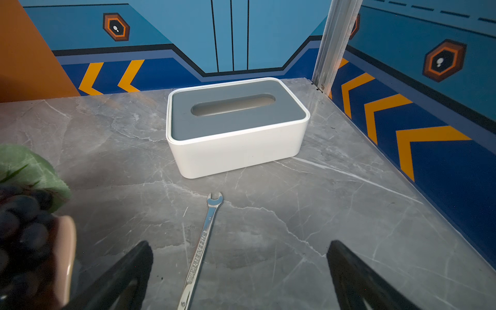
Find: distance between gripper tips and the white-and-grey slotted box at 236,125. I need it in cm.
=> 13.9 cm
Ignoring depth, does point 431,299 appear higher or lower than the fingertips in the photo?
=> Lower
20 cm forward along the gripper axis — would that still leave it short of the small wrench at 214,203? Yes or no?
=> No
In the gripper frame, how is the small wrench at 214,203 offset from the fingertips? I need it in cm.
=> 3.0 cm left, 5.5 cm down and 9.2 cm forward
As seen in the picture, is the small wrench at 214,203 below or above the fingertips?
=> Above
